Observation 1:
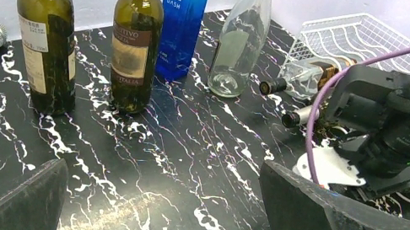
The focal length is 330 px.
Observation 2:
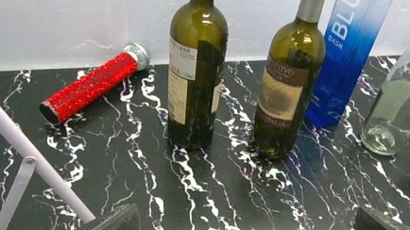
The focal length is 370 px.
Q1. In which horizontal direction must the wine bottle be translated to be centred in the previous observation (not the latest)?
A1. right

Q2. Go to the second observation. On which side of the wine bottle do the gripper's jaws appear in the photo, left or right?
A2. left

